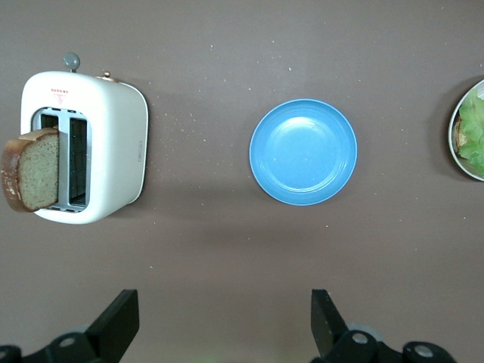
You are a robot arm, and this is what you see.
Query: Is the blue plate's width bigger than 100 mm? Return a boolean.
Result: true
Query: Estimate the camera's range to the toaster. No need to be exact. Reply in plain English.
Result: It's 407 mm away.
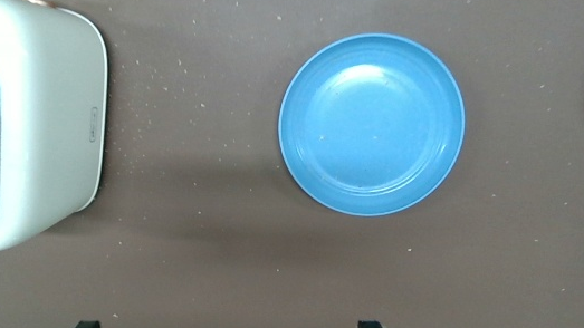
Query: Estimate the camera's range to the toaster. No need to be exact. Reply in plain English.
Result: It's 341 mm away.
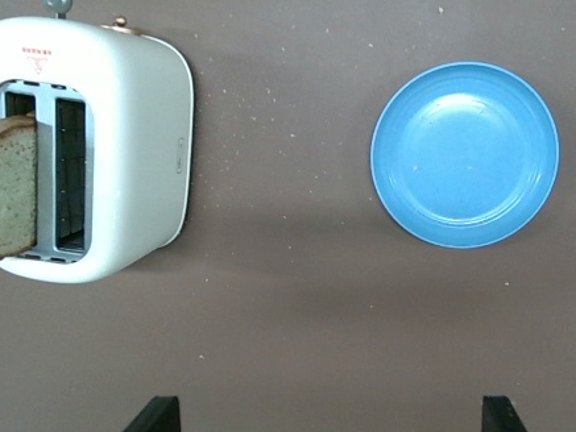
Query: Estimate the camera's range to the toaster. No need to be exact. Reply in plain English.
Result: It's 407 mm away.
